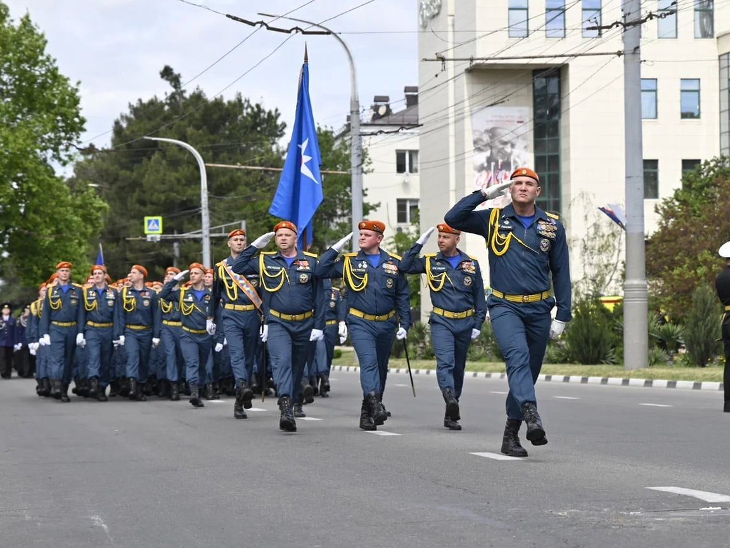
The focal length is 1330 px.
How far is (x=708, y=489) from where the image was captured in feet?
26.1

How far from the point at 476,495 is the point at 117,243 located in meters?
71.0

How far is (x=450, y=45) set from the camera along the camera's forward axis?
200 ft

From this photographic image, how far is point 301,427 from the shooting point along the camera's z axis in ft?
44.5

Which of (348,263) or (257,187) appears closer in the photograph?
(348,263)

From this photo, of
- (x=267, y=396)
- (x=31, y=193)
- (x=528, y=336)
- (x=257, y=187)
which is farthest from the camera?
(x=257, y=187)

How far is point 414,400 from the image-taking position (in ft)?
61.2

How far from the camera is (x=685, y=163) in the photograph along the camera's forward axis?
200ft

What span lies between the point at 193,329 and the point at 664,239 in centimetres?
2162

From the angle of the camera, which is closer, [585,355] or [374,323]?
[374,323]

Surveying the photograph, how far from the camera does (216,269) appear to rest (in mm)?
16044

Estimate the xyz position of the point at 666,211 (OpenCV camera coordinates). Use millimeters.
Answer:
(8742, -1811, 38483)

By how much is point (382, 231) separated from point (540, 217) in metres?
3.34

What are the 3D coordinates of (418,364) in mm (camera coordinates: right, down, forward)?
(1408, 2375, 34877)

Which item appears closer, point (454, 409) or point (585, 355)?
point (454, 409)

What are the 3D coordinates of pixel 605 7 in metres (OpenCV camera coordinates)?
(10.65, -11.78, 58.77)

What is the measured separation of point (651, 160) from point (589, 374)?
36.7m

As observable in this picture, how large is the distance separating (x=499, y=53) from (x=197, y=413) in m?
42.1

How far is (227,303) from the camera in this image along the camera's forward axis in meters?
15.5

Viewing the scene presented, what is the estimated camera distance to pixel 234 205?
74675mm

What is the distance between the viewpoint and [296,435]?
1248 centimetres

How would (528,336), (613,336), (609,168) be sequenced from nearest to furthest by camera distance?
(528,336) < (613,336) < (609,168)

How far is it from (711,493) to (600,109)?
53.3 meters
